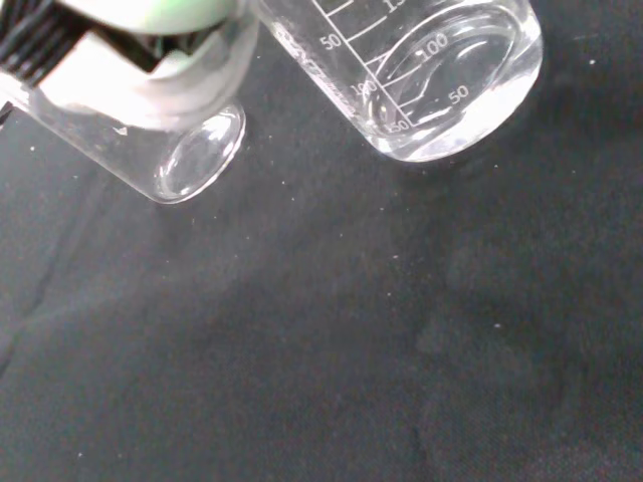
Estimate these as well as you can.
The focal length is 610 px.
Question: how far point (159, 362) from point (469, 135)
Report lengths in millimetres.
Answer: 135 mm

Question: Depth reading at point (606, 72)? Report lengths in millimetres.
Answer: 169 mm

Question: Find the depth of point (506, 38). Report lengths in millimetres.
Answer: 173 mm

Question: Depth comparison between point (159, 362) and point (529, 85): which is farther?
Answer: point (159, 362)

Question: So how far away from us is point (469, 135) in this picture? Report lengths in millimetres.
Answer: 182 mm

